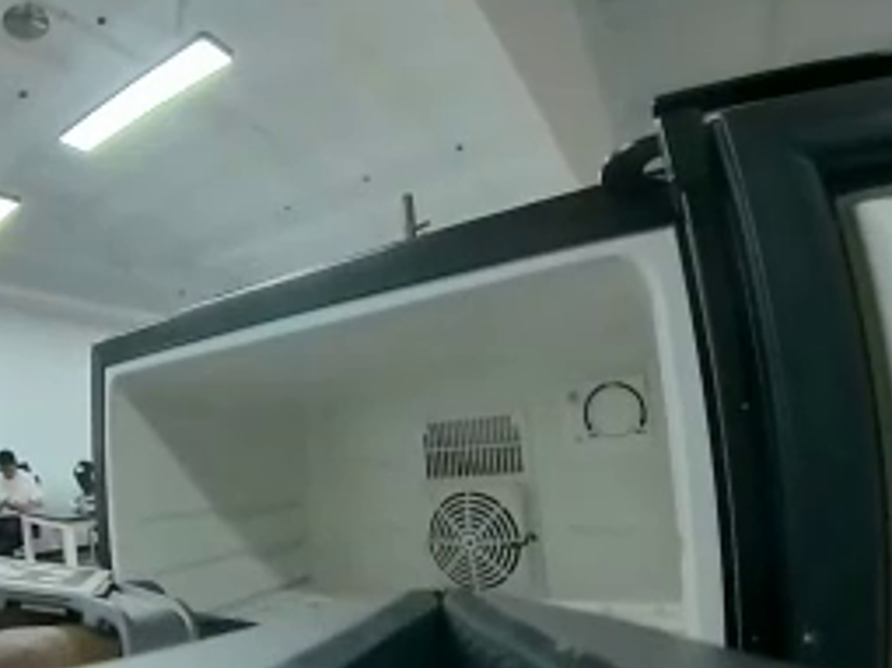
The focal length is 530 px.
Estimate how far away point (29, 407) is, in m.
4.642
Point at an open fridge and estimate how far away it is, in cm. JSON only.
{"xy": [372, 470], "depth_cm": 46.5}
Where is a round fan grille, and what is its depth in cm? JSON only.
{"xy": [470, 543], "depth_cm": 40.0}
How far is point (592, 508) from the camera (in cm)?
36.4
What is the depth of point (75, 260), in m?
5.205
